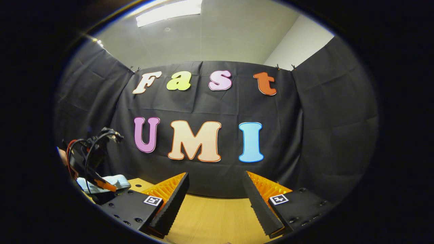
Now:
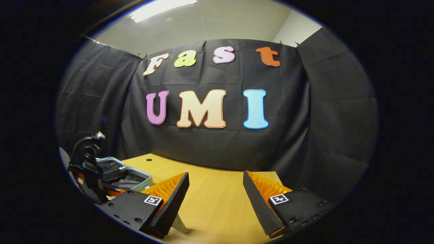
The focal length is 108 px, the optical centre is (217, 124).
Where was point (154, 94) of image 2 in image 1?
[143, 119]
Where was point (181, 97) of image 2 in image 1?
[173, 126]
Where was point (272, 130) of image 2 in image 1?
[266, 162]
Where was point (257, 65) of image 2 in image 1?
[254, 94]
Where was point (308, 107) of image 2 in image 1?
[300, 135]
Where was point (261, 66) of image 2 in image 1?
[258, 95]
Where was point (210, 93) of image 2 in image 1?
[205, 125]
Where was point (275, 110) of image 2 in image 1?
[270, 142]
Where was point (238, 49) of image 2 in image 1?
[236, 75]
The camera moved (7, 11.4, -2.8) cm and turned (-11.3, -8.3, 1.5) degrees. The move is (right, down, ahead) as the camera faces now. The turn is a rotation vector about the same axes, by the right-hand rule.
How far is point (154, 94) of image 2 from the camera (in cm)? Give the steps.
In image 1: (143, 119)
Lens distortion: too large to triangulate
Depth by eye ≈ 79.7 cm
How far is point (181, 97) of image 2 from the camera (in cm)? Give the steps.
In image 1: (173, 126)
Lens distortion: too large to triangulate
Depth by eye ≈ 76.8 cm
